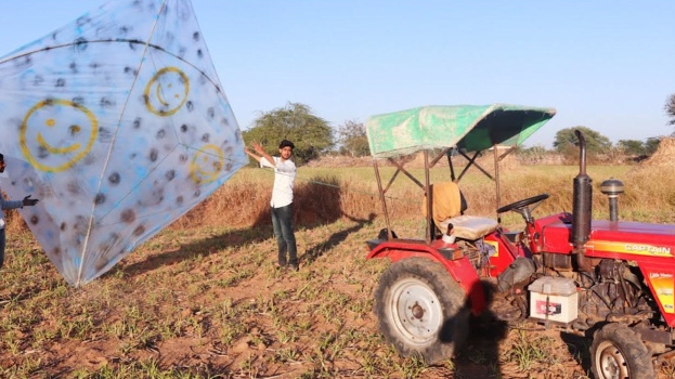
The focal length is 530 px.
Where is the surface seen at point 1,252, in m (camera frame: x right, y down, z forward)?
(-3.53, 0.67, 5.53)

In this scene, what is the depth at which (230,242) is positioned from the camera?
31.9 ft

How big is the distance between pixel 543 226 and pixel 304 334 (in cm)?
223

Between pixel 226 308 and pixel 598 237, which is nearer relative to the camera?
pixel 598 237

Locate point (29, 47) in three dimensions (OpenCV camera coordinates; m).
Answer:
(-2.82, -1.30, 4.83)

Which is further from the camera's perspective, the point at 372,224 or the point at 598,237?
the point at 372,224

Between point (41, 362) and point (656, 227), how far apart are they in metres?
4.63

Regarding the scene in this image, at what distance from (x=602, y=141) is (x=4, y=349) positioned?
49471 mm

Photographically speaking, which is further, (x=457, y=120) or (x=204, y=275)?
(x=204, y=275)

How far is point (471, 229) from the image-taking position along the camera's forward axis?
414 centimetres

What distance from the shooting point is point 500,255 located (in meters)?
4.52

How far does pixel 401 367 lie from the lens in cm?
393

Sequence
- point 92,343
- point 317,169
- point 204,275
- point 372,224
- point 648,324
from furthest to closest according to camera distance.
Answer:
point 317,169, point 372,224, point 204,275, point 92,343, point 648,324

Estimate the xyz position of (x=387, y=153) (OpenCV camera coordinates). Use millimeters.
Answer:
(408, -297, 4344)

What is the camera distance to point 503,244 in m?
4.48

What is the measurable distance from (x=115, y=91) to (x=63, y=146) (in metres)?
0.77

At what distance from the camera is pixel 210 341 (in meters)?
4.53

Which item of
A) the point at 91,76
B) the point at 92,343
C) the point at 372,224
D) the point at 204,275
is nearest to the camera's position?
the point at 92,343

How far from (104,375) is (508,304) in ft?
9.97

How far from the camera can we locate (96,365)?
13.0 feet

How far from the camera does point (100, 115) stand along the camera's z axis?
5392 mm

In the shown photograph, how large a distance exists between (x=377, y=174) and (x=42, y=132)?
3216mm

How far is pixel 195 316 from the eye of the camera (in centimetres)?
519
